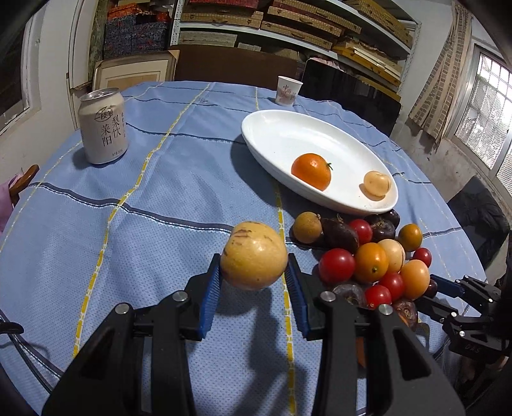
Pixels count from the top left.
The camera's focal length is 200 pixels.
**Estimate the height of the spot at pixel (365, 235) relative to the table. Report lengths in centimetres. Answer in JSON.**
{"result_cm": 2.1}

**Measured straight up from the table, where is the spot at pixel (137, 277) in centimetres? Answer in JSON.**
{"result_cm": 0.0}

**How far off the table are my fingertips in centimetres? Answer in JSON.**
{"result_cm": 2.1}

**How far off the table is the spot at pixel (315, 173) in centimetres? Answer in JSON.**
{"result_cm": 3.8}

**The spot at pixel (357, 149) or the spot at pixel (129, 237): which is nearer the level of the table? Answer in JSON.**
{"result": "spot at pixel (129, 237)"}

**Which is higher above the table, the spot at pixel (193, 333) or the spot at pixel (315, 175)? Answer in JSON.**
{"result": "spot at pixel (193, 333)"}

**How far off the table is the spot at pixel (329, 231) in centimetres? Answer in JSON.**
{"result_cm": 2.5}

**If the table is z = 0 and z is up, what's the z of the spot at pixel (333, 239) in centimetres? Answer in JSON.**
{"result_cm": 2.4}

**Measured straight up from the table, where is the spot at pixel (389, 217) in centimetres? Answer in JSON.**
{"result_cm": 2.1}

